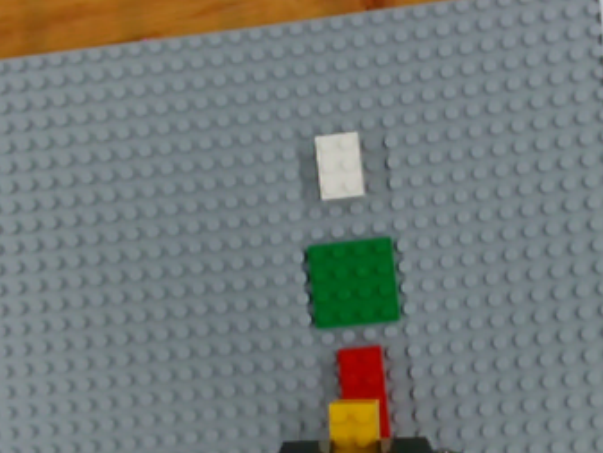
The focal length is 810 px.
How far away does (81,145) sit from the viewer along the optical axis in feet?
1.063

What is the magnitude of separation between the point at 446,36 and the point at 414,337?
0.373 feet

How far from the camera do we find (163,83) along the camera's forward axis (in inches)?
12.58

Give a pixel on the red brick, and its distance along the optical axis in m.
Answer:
(360,373), 0.291 m

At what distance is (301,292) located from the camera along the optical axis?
0.305 metres

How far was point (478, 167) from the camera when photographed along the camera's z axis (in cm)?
29.9

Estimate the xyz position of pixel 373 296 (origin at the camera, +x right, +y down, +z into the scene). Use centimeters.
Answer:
(2.7, 2.6, 29.8)

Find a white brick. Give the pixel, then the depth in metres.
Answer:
(339, 167), 0.298 metres

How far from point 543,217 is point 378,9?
0.332 feet

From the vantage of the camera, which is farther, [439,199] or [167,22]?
[167,22]

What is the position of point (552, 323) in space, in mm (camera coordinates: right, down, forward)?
(92, 35, 290)

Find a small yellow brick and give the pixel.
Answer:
[355,428]

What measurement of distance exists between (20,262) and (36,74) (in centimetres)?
7.4

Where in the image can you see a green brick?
[355, 285]

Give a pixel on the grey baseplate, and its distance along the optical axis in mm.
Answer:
[104,324], 317 mm

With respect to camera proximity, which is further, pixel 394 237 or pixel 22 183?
pixel 22 183

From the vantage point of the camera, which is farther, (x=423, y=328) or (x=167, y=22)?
(x=167, y=22)

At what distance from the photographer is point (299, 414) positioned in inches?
11.90

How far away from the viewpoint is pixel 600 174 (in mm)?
292

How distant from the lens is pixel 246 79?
12.40 inches

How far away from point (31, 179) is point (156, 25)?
0.254 ft

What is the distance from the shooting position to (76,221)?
1.053ft
